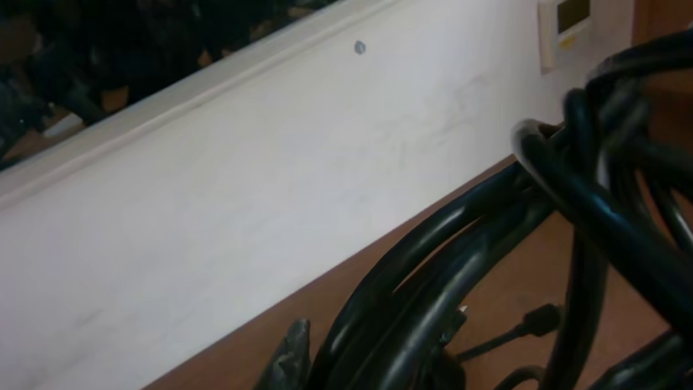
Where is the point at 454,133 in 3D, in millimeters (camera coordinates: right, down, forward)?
(192, -110, 725)

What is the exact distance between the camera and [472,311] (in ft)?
1.861

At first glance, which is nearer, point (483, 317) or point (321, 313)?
point (483, 317)

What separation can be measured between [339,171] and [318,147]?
0.057m

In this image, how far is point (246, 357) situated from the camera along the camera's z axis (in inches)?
24.74

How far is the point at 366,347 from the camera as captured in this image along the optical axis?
0.251 feet

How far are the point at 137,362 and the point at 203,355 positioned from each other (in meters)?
0.100

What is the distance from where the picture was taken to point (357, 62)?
587 millimetres

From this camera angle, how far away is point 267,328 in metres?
0.661

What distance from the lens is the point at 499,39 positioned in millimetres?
686

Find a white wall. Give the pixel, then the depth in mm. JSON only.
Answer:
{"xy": [246, 223], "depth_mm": 609}

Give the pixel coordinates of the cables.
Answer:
[587, 211]

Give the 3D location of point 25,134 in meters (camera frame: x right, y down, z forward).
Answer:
(-0.432, -0.082, 0.522)

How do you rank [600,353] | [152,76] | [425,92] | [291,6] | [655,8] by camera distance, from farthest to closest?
[655,8] → [425,92] → [291,6] → [152,76] → [600,353]

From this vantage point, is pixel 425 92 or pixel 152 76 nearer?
pixel 152 76

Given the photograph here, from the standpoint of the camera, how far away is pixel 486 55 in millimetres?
688

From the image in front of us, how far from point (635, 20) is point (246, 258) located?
87.4cm

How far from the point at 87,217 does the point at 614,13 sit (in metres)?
0.960

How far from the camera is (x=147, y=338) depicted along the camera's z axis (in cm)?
60.9
